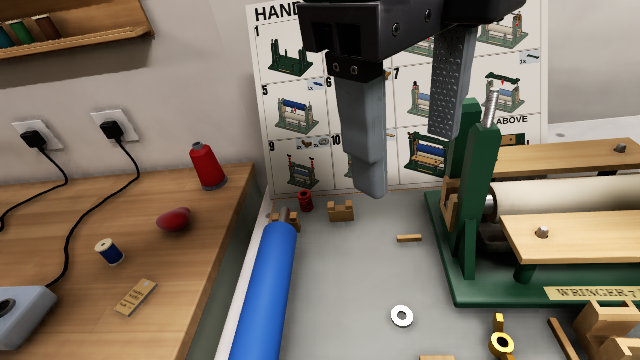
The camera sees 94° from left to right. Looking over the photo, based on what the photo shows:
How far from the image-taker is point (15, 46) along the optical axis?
59.3 centimetres

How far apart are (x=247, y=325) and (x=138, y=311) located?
0.312 meters

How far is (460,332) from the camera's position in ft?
0.929

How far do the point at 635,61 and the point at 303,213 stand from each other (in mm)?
706

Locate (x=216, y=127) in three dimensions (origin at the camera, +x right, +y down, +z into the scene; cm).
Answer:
(-25.0, -12.7, 72.0)

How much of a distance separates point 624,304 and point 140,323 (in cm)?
57.6

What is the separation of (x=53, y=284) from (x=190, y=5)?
57.3cm

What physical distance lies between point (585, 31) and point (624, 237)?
1.643 feet

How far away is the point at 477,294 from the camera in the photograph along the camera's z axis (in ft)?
0.968

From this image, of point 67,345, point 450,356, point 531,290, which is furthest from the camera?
point 67,345

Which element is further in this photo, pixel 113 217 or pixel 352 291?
pixel 113 217

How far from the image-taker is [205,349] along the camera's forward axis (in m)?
0.501

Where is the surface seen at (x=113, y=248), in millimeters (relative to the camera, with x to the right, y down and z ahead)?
(-379, 126, 546)

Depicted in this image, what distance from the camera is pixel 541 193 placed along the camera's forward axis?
0.292 meters

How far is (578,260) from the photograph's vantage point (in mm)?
241

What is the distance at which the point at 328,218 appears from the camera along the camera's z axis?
0.428 metres

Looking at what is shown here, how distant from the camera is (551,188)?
0.963 ft

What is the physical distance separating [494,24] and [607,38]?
0.328 m

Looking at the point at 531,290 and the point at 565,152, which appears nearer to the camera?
the point at 531,290

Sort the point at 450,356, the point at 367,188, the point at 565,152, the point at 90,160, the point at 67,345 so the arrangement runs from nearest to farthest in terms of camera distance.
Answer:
1. the point at 367,188
2. the point at 450,356
3. the point at 565,152
4. the point at 67,345
5. the point at 90,160

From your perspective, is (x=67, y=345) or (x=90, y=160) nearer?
(x=67, y=345)

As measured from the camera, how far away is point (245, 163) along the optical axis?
2.529 feet

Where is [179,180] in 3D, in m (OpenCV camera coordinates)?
(-0.356, 0.001, 0.754)
